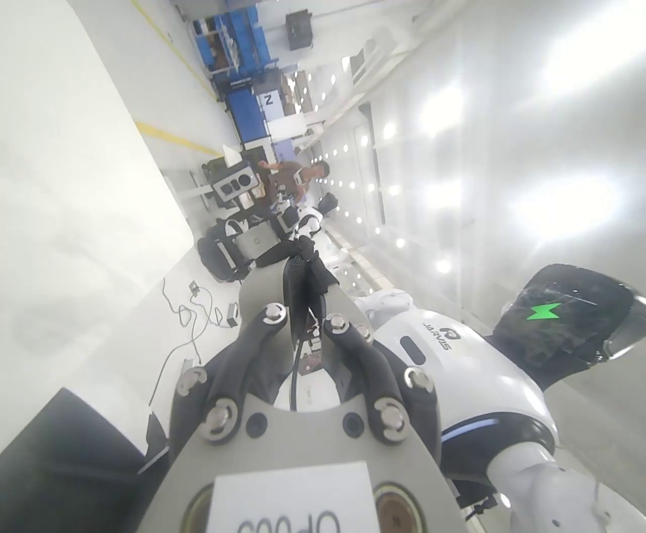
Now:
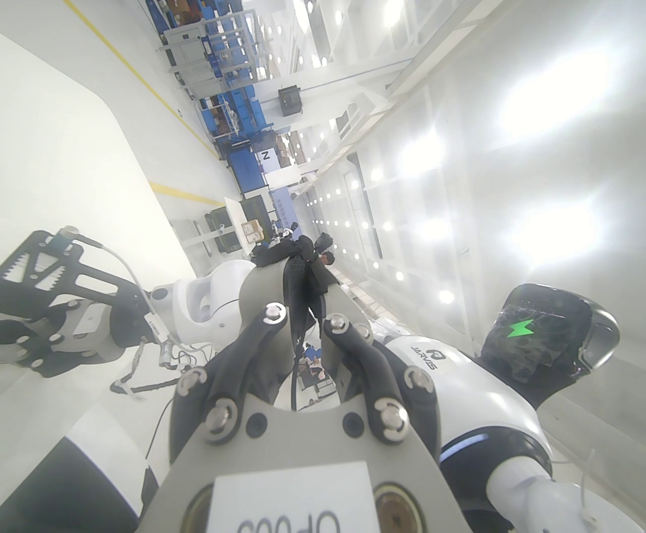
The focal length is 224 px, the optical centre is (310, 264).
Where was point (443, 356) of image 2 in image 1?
[457, 336]
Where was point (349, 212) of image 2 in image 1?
[355, 172]
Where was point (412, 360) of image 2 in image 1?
[423, 338]
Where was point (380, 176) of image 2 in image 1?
[392, 132]
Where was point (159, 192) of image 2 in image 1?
[150, 134]
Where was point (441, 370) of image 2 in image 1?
[454, 350]
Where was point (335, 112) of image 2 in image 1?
[351, 48]
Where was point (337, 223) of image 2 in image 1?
[342, 183]
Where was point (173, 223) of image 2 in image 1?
[166, 172]
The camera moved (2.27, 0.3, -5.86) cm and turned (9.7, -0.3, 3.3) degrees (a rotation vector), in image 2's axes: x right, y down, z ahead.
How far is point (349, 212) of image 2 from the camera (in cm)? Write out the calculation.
Same point in image 1: (355, 172)
Lens distortion: small
With the camera's turn undone = (355, 172) rotated by (-9.7, 0.3, -3.3) degrees = (350, 211)
Shift in x = 350 − 349 = 1 px, too small to triangulate
Depth by eye ≈ 752.0 cm
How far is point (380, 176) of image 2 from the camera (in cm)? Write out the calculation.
Same point in image 1: (392, 132)
Lens distortion: small
With the camera's turn undone = (392, 132) rotated by (-9.7, 0.3, -3.3) degrees = (381, 175)
Shift in x = 381 − 380 = 1 px, too small to triangulate
Depth by eye ≈ 598.0 cm
